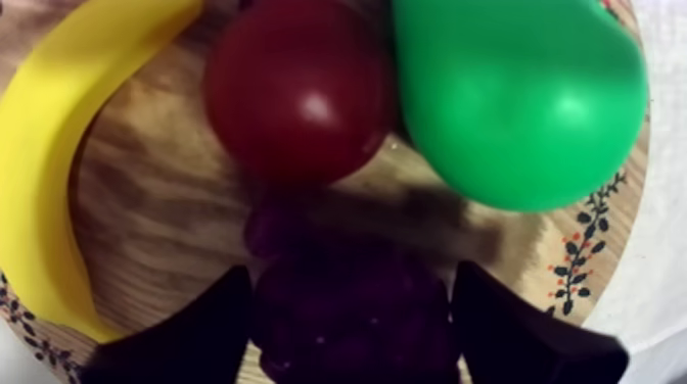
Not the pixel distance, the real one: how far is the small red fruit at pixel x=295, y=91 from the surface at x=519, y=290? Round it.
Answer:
roughly 13 centimeters
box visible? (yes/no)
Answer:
No.
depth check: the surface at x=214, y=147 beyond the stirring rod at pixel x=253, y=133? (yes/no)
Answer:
No stirring rod in view, so I can't say.
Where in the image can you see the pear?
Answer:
x=510, y=91
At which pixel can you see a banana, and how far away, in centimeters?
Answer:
x=52, y=153, 10 centimeters
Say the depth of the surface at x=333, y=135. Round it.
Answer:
It's about 9 centimeters away.
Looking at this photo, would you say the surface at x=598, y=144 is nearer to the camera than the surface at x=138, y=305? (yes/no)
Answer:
Yes.
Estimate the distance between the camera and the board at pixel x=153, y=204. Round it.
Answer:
The depth is 14 centimeters.
